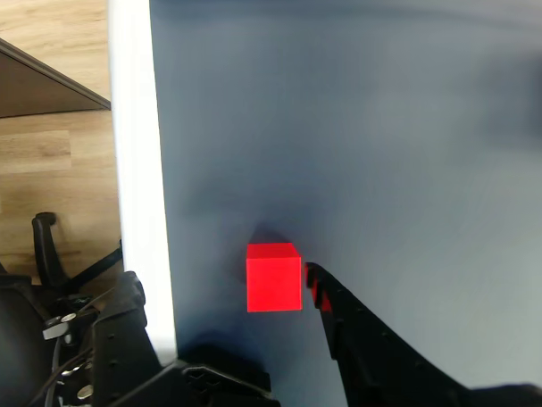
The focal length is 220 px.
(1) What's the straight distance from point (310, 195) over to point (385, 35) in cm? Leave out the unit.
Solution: 14.2
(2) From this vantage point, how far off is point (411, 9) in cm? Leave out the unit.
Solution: 17.4
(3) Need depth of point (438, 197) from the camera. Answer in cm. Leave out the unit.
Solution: 18.8
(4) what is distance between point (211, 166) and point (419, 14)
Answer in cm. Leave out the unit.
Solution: 20.8
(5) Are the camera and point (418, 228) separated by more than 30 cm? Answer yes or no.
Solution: no
